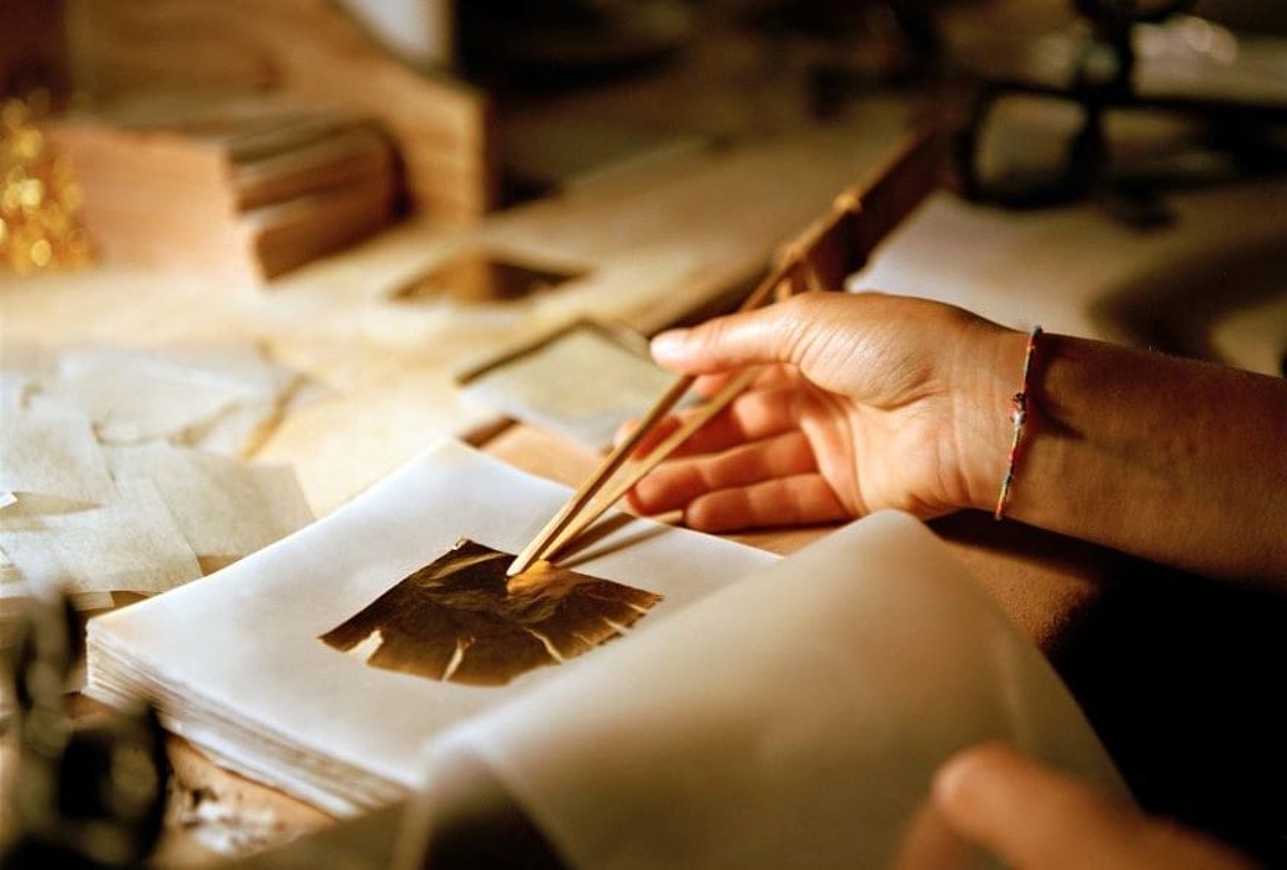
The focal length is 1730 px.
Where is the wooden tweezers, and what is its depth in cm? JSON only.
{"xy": [784, 281], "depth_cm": 56.1}
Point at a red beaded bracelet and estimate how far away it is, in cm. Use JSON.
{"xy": [1018, 426], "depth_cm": 48.2}
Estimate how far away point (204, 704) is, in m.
0.414
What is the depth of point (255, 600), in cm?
44.5
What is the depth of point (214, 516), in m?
0.495
